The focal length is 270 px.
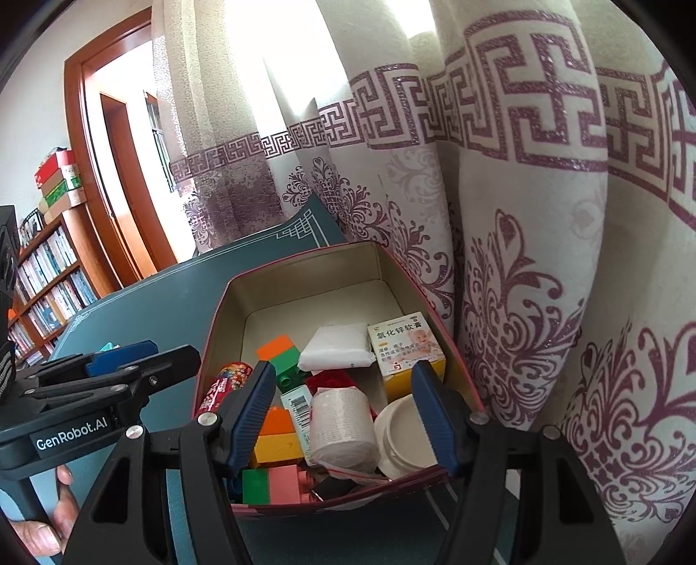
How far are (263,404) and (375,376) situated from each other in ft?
0.394

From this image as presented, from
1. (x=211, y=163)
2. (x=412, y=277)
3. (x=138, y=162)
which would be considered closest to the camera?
(x=412, y=277)

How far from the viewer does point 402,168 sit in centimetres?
13.8

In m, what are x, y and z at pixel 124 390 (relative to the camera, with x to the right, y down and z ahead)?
(-0.083, 0.035, 0.072)

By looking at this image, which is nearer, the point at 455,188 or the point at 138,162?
the point at 455,188

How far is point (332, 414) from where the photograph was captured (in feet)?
0.449

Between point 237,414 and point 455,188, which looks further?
point 455,188

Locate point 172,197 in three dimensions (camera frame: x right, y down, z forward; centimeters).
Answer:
(-197.1, -115.3, 248.9)

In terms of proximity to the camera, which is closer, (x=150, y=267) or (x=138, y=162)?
(x=150, y=267)

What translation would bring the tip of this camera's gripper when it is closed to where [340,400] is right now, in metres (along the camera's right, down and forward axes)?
(-0.003, 0.022, 0.014)

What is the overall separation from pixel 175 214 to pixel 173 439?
3236 mm

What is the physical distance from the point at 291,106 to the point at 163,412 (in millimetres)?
480

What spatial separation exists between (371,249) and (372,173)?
0.087 m

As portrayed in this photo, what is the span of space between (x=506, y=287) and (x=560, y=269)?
30 mm

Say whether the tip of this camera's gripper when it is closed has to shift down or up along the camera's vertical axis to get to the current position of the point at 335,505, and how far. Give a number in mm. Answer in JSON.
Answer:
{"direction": "down", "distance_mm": 61}

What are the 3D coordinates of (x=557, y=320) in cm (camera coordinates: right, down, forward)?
(8.1, 0.9, 7.7)

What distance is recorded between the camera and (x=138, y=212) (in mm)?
1829

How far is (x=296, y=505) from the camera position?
0.101 meters

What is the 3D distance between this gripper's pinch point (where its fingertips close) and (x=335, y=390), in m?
0.027

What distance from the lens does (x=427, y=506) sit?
0.124 meters

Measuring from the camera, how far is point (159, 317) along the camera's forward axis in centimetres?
37.0

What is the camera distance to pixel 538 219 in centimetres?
6.7

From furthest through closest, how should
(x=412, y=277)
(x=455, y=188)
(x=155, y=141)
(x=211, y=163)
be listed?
(x=155, y=141), (x=211, y=163), (x=412, y=277), (x=455, y=188)

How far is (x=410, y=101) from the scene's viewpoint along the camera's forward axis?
110mm

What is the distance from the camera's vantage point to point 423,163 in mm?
131

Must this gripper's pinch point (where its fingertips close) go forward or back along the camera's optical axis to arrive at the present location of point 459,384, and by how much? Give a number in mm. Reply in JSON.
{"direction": "forward", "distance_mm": 24}

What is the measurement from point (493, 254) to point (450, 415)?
0.231ft
